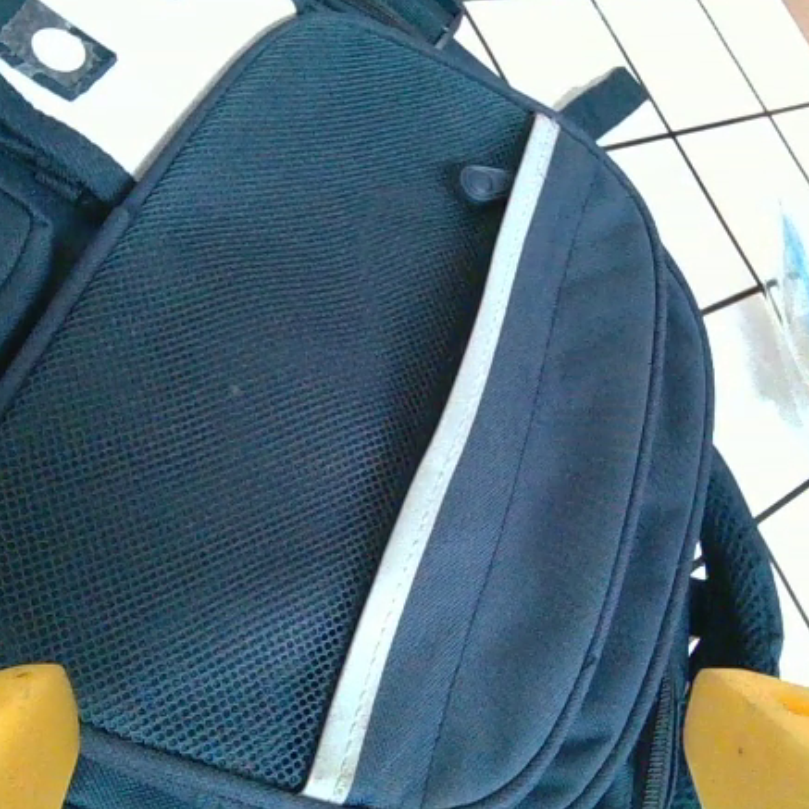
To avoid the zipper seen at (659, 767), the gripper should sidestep left.
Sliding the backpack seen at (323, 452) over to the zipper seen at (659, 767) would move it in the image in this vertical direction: down.
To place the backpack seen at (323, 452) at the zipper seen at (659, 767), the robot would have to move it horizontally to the right in the image.
